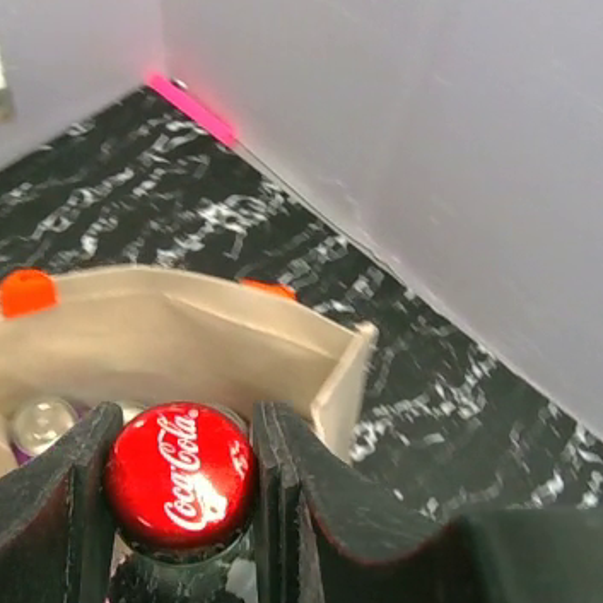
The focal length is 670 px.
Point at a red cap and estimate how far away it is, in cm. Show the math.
Pixel: (181, 472)
Opposite edges: (105, 475), (255, 475)
Size in the image = 255 - 105 = 150 px
True size ≈ 2.6 cm
Depth = focal length * true size / size in the image = 670 * 2.6 / 150 = 11.6 cm
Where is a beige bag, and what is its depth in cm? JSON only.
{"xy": [144, 335], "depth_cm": 53.9}
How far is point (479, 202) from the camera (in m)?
0.645
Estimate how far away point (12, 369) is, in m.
0.543
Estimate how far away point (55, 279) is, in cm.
46.8
